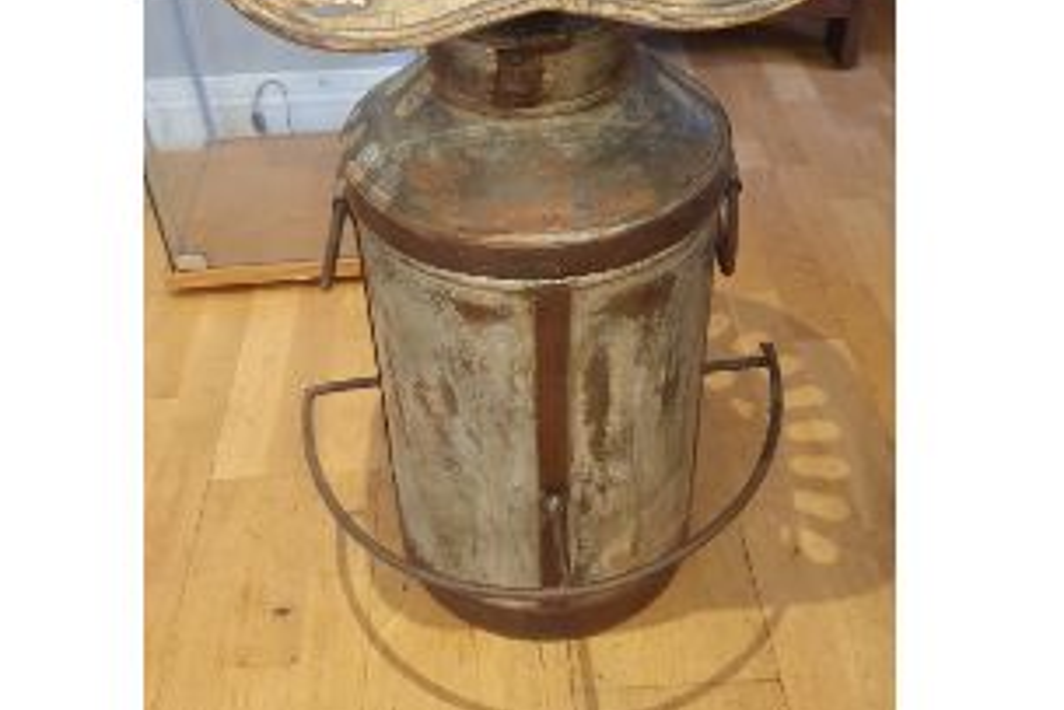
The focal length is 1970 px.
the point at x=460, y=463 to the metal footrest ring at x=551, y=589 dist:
0.12 m.
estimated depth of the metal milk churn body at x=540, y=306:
1.45 m.
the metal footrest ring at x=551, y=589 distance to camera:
1.57 m.
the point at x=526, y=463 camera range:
1.56 m.
